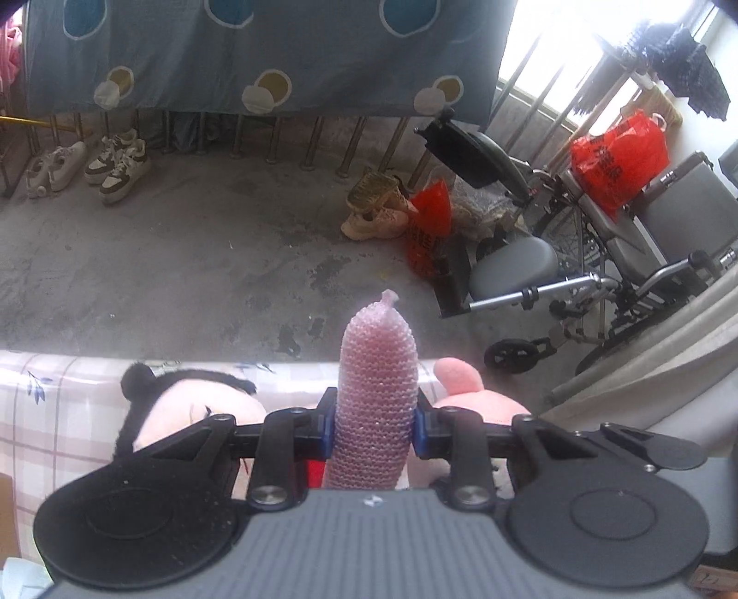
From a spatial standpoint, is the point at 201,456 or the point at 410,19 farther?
the point at 410,19

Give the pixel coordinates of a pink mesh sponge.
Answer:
[377, 392]

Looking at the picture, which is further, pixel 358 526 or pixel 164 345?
pixel 164 345

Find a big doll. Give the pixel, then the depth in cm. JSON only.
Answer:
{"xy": [185, 406], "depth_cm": 21.1}

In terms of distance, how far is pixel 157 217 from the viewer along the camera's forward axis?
0.887m

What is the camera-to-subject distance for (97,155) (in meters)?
0.893

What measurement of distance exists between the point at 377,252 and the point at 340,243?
12.4 cm

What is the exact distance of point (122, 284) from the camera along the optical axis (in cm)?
74.1

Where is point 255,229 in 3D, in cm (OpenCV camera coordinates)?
(-34.6, -24.6, 98.0)

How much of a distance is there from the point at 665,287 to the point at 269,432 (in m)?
1.001

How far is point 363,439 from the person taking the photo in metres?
0.107

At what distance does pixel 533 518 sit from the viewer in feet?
0.157

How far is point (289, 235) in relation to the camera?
100.8cm

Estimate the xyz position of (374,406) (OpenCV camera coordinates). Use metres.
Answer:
(0.001, 0.030, 0.106)

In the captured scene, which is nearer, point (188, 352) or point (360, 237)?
point (188, 352)

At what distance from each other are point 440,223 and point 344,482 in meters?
0.967

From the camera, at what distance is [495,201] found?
1.218 metres

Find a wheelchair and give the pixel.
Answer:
(598, 240)

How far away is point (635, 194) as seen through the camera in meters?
0.725

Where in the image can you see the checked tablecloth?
(61, 400)

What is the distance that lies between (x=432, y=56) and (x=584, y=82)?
0.656 m
